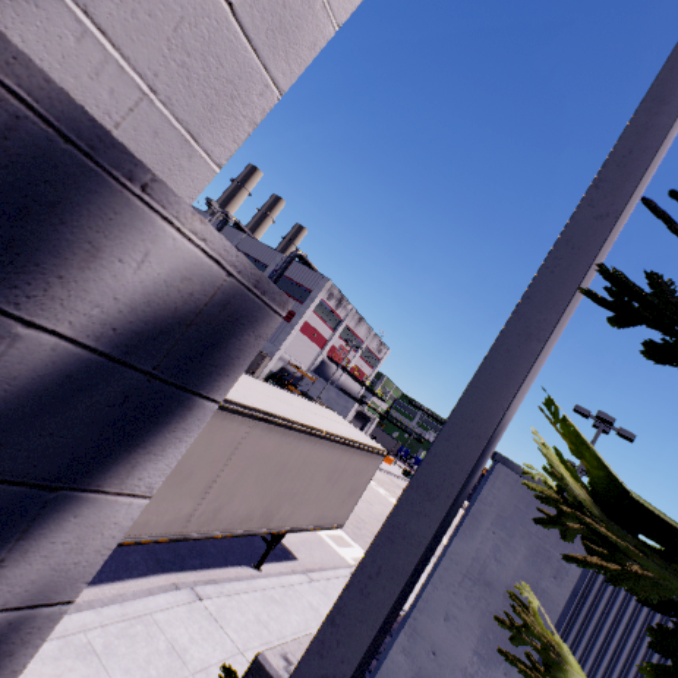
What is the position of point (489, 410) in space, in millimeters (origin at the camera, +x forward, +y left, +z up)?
(1776, -577, -264)

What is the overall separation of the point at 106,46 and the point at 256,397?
10.3m

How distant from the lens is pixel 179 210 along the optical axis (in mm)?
693

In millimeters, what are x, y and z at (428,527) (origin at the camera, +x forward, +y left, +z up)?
(1724, -325, -660)

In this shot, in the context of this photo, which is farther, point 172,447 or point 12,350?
point 172,447

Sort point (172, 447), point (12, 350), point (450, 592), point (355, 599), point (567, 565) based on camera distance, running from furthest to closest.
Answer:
point (450, 592), point (567, 565), point (355, 599), point (172, 447), point (12, 350)

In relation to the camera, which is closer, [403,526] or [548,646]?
[403,526]

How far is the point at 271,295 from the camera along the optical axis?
93 centimetres

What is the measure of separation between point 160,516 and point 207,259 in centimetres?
913

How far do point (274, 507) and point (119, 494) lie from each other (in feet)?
38.2

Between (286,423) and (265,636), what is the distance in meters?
4.04

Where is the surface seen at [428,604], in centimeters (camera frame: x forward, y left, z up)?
(401, -74, -212)

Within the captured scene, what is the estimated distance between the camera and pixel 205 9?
2.50ft

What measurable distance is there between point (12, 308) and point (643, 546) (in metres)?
1.98

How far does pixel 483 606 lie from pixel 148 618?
6.82 meters

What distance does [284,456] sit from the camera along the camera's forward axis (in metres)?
11.1

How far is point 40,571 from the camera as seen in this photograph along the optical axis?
840mm

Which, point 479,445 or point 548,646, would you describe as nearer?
point 479,445

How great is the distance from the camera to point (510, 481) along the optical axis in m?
4.06

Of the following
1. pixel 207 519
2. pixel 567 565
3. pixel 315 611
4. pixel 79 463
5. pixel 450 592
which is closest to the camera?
pixel 79 463

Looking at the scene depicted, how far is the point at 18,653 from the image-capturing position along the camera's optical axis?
89 centimetres

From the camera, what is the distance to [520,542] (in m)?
3.89

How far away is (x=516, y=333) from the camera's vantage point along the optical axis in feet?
6.03
